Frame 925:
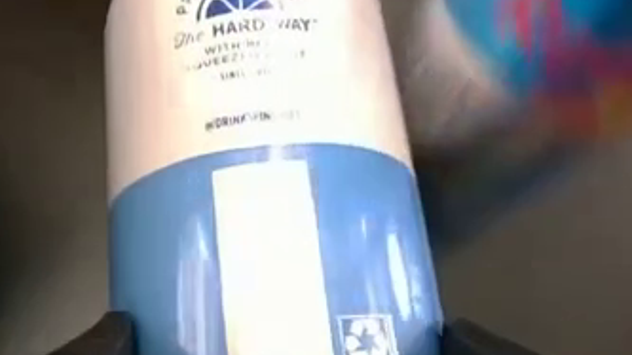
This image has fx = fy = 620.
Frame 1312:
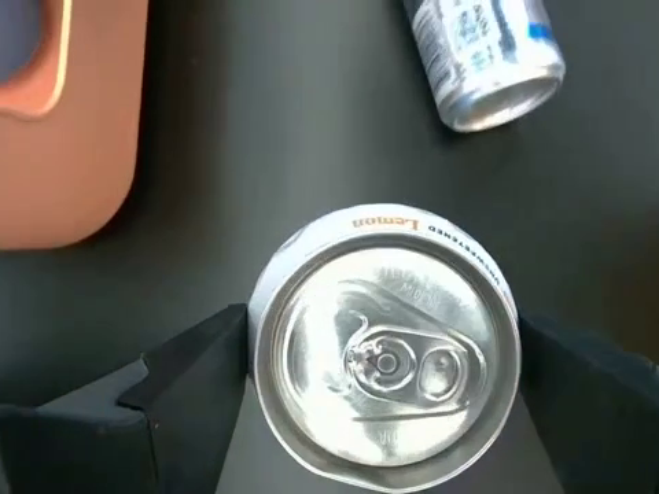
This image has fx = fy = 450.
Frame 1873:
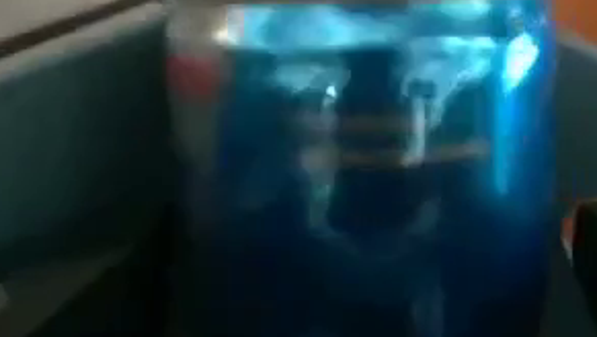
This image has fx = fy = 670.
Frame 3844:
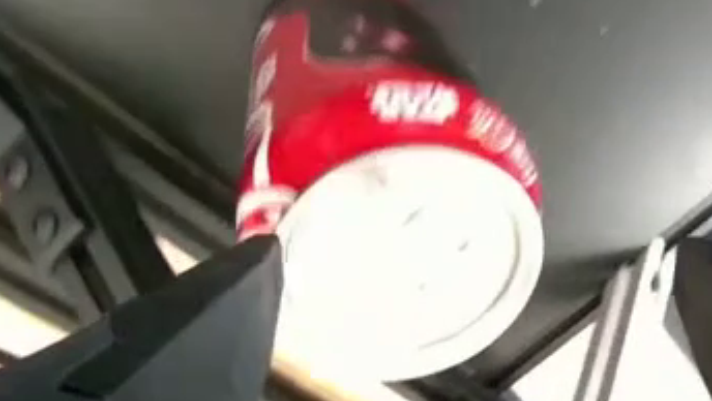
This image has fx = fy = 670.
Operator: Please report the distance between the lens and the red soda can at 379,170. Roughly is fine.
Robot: Around 5 inches.
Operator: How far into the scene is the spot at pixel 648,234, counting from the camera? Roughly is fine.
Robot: Around 12 inches.
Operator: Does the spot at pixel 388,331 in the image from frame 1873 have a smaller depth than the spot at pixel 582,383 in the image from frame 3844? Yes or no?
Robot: Yes.
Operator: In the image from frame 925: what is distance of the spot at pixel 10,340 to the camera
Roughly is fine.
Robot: Around 5 inches.
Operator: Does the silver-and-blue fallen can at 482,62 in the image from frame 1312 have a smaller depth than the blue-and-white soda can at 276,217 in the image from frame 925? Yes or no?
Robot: No.
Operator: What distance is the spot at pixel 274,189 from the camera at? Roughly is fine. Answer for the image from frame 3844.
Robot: Around 5 inches.
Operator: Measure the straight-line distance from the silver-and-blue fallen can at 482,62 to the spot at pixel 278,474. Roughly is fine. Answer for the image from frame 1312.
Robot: Around 8 inches.
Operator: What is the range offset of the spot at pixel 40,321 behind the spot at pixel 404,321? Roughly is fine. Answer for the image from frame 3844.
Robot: Around 5 inches.
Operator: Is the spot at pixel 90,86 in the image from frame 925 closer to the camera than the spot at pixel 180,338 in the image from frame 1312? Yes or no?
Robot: No.
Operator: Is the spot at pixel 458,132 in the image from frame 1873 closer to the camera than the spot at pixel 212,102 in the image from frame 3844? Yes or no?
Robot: Yes.
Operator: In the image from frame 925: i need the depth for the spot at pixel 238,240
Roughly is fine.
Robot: Around 4 inches.
